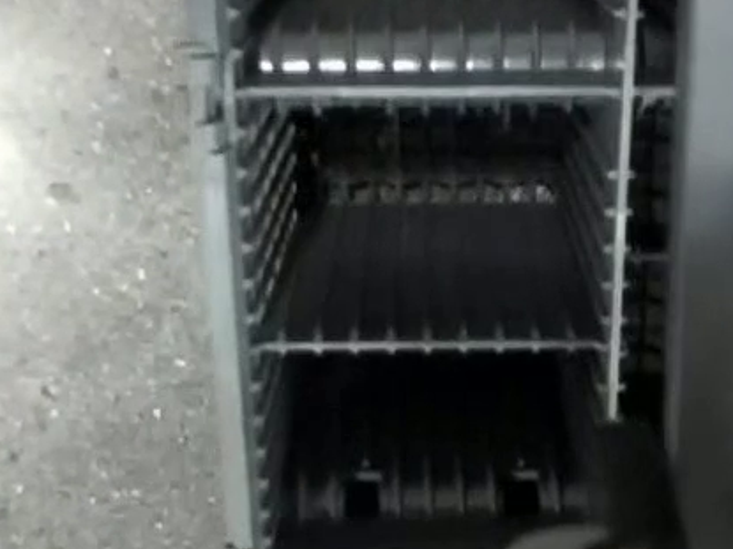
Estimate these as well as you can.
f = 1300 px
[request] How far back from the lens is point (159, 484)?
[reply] Looks like 385 millimetres.
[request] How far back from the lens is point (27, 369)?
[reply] Looks like 374 millimetres.
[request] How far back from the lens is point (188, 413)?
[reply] Looks like 377 millimetres.
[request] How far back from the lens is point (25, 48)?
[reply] Looks like 345 millimetres.
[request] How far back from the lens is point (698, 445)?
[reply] Looks like 144 millimetres.
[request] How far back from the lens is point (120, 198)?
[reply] Looks like 357 millimetres.
